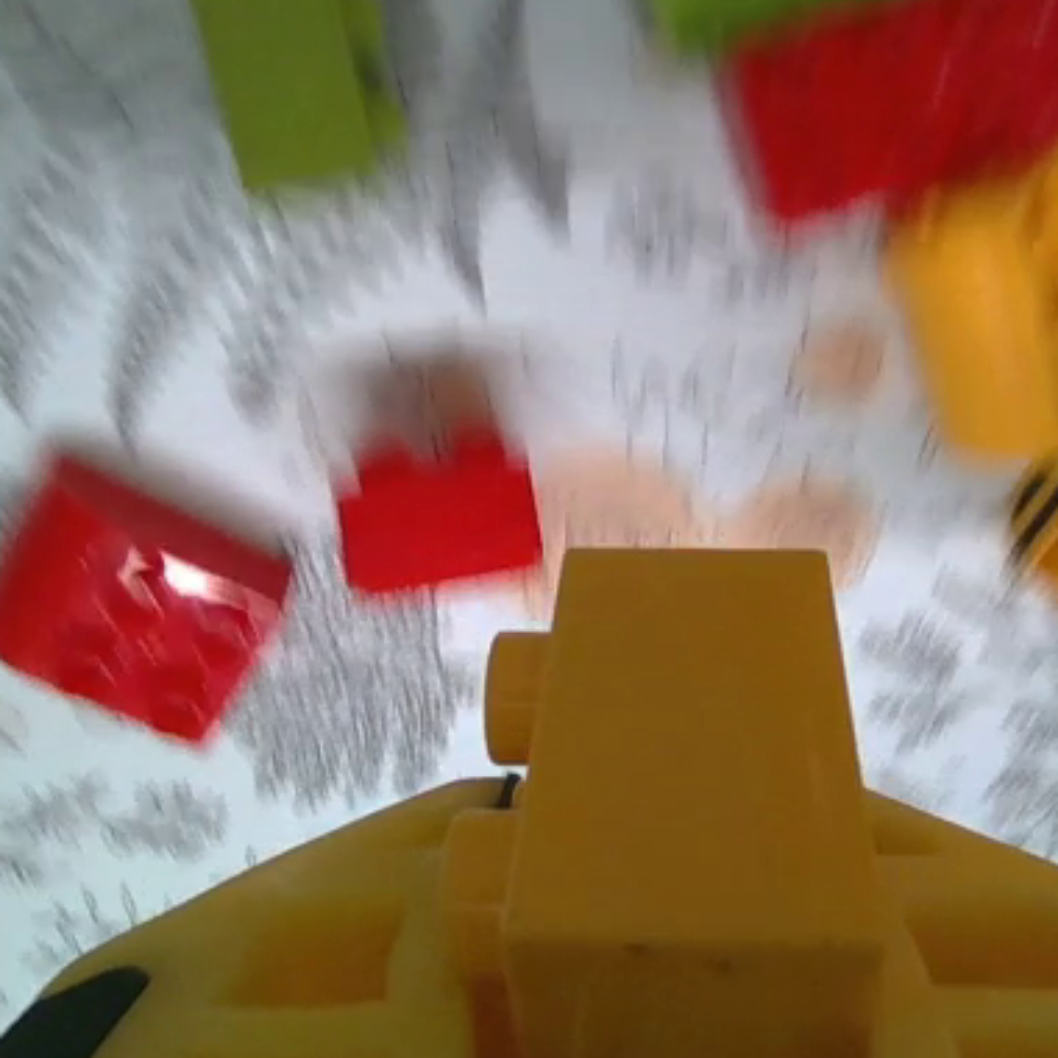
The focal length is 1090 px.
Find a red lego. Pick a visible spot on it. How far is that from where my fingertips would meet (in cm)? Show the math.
Where the fingertips would meet: at (662, 841), depth ~ 9.4 cm
Red lego: at (135, 608), depth ~ 18.1 cm
Ahead = object depth - fingertip depth = 18.1 - 9.4 = 8.7 cm
Right of the fingertips ~ -8.7 cm
Down from the fingertips ~ -0.7 cm
Distance = sqrt(ahead**2 + right**2 + down**2) = sqrt(8.7**2 + (-8.7)**2 + (-0.7)**2) = 12.3 cm
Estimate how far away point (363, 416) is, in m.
0.197
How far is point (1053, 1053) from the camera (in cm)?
5.7
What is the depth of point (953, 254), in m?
0.176
